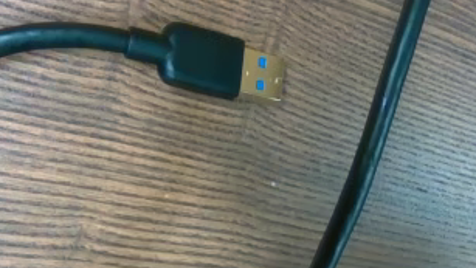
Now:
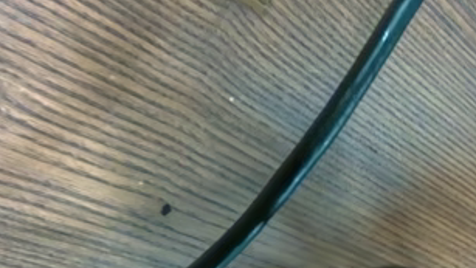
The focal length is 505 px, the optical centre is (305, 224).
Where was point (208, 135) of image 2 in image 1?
[261, 220]
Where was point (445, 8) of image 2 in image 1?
[455, 41]
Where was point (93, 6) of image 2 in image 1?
[138, 144]
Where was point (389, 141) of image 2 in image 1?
[437, 178]
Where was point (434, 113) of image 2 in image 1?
out of view
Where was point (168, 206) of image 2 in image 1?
out of view
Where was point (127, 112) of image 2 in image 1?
[186, 220]
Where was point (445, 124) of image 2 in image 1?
out of view
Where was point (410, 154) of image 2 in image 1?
[462, 183]
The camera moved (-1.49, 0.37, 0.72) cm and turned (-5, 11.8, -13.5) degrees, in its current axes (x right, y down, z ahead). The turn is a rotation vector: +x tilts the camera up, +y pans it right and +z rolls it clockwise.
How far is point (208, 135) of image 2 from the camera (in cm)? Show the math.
Same point in image 1: (261, 220)
Lens distortion: small
Without the rotation = (261, 220) rotated by (5, -11.8, 13.5) degrees = (161, 152)
Shift in x = 161 - 208 = -47 px
Pixels from centre = 161 - 305 = -144 px
Depth = (focal length · move right - pixels from centre · move ahead) / shift = (505 · (-1.49) - (-144) · 0.72) / (-47) = (-752.45 - (-103.68)) / (-47) = -648.77 / (-47) = 13.8 cm
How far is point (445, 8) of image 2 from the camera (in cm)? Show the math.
Same point in image 1: (455, 41)
Lens distortion: small
Without the rotation = (455, 41) rotated by (5, -11.8, 13.5) degrees = (393, 28)
Shift in x = 393 - 445 = -52 px
Pixels from centre = 393 - 305 = 88 px
Depth = (focal length · move right - pixels from centre · move ahead) / shift = (505 · (-1.49) - 88 · 0.72) / (-52) = (-752.45 - 63.36) / (-52) = -815.81 / (-52) = 15.7 cm
